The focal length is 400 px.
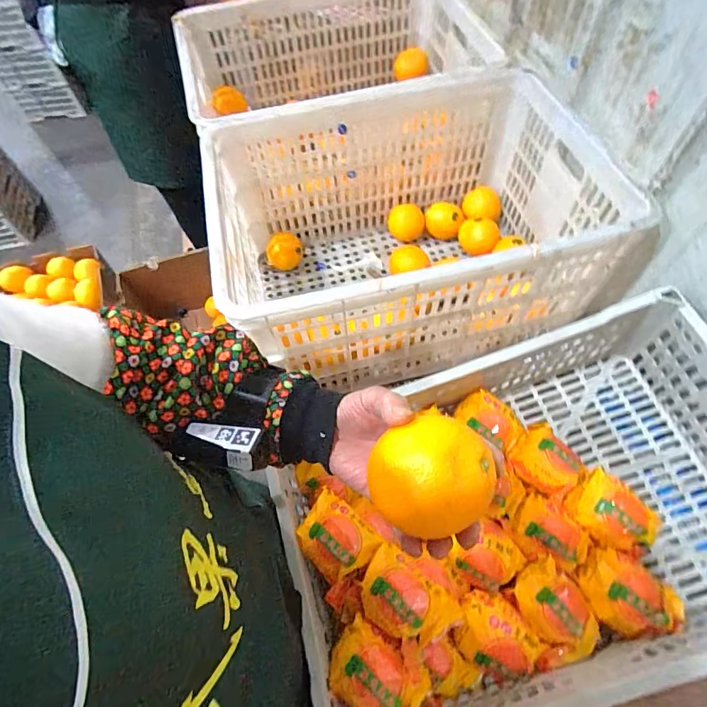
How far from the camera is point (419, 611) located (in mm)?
437

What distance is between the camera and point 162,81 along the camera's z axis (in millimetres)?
1131

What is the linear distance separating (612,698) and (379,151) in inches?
34.65

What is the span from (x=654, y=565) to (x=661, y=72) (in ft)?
2.077

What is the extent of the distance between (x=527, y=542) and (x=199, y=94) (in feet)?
3.755

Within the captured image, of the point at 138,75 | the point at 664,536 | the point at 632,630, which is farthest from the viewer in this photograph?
the point at 138,75

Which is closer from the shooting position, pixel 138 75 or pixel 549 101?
pixel 549 101

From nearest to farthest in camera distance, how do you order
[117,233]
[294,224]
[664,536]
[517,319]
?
[664,536]
[517,319]
[294,224]
[117,233]

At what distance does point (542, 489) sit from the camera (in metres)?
0.549

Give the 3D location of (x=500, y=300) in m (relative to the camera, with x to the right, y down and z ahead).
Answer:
(0.228, -0.082, 0.625)

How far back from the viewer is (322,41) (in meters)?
1.011

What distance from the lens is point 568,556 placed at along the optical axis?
502 millimetres

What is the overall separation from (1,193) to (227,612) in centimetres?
261.2

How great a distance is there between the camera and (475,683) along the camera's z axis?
0.476 meters

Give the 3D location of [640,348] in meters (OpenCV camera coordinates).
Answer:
(0.435, -0.008, 0.613)

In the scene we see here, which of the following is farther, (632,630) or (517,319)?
(517,319)

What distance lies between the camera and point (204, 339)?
1.121ft

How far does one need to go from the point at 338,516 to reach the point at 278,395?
23.5 centimetres

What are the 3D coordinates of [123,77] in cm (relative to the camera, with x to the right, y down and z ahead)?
(-63.4, -76.3, 111.7)

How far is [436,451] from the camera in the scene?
0.798ft

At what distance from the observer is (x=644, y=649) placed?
17.15 inches

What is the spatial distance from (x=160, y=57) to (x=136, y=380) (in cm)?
114.3

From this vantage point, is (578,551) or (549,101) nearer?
(578,551)
